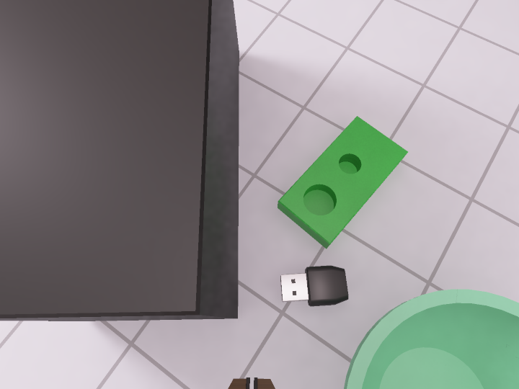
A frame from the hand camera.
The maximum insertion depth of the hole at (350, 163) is 0.4 inches.
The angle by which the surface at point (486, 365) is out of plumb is 38 deg.
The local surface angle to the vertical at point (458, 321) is 26 deg.
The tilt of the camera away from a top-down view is 20 deg.
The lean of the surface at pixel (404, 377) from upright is 90 deg.
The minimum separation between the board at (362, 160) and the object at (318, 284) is 0.3 inches.
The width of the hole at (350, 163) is 0.4 inches.
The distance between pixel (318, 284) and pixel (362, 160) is 2.5 inches.
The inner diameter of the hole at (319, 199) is 0.6 inches.
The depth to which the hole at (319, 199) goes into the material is 0.3 inches.
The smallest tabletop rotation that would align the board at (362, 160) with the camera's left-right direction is 48 deg.
